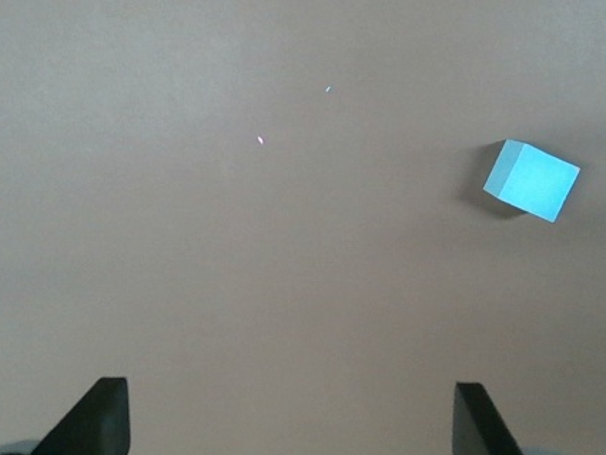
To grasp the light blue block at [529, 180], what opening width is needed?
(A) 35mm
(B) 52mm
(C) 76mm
(C) 76mm

